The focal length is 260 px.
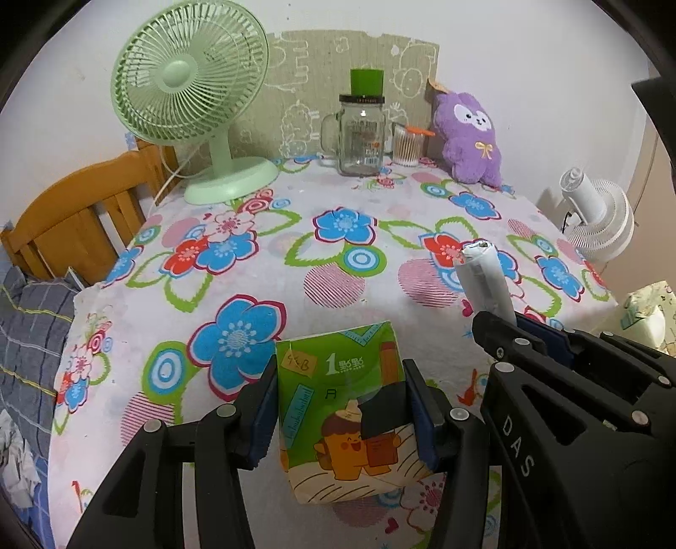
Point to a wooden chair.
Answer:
[72, 219]

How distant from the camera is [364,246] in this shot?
0.273m

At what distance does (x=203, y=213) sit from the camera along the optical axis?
335 mm

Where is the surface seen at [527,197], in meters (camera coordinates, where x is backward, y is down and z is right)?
(-0.620, -0.307, 0.589)

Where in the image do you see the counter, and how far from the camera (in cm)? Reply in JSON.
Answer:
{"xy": [295, 261], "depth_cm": 25.6}

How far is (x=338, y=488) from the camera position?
80 mm

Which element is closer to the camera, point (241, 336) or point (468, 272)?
point (468, 272)

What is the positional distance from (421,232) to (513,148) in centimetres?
53.1

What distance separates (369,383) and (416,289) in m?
0.147

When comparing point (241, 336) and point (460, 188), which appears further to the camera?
point (460, 188)

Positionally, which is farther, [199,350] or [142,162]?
[142,162]

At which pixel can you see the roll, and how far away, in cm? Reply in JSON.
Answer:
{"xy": [482, 275], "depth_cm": 12.1}

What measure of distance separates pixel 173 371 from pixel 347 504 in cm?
15.9

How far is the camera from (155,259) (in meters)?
0.265

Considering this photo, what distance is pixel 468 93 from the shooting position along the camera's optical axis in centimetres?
39.3

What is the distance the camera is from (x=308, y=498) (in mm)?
78

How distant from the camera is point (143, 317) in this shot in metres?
0.203

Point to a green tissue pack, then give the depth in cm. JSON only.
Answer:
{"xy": [338, 405], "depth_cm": 9.7}

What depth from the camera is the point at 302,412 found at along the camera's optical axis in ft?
0.315

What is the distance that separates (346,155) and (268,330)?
0.322 m

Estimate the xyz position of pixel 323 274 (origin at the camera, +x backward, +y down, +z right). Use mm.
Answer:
(-243, -19, -16)
